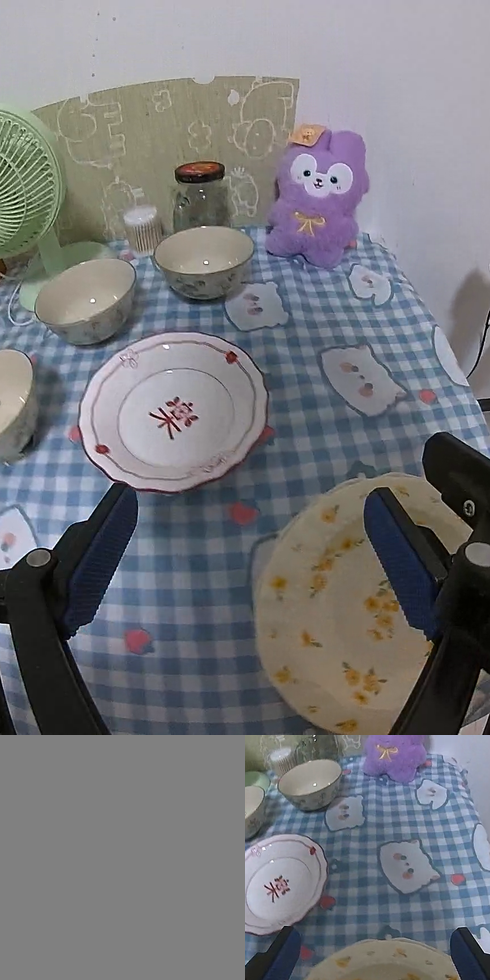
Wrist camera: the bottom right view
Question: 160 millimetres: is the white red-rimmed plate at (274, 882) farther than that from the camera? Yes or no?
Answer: Yes.

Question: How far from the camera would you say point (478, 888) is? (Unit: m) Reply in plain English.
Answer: Point (478, 888) lies at roughly 0.322 metres from the camera.

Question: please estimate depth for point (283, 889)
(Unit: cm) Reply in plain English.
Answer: From where the picture was taken, point (283, 889) is about 35.0 centimetres away.

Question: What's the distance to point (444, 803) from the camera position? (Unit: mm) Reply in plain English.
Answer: In camera coordinates, point (444, 803) has a depth of 429 millimetres.

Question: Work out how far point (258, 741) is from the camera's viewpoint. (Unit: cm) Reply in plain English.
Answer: From the lens, point (258, 741) is about 53.1 centimetres away.

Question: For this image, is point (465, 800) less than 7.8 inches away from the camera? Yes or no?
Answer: No.

